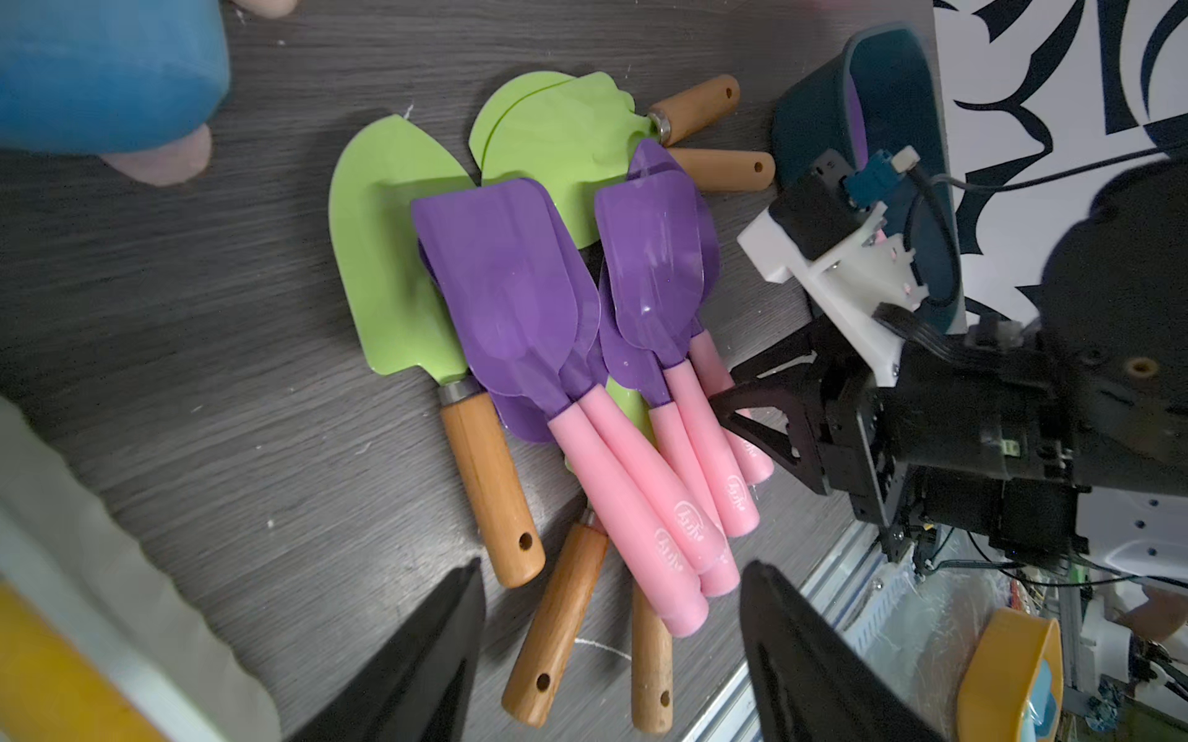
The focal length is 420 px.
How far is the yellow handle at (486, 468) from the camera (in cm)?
17.0
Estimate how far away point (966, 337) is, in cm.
17.0
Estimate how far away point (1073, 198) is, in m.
0.527
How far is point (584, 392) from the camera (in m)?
0.204
